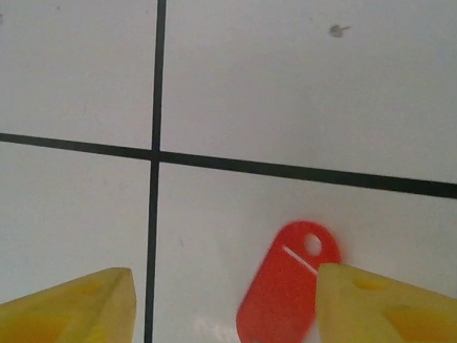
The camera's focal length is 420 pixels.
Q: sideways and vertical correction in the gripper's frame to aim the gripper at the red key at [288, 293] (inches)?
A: Right 0.8 inches, down 1.0 inches.
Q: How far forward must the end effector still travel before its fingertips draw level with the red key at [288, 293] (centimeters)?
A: 2.2 centimeters.
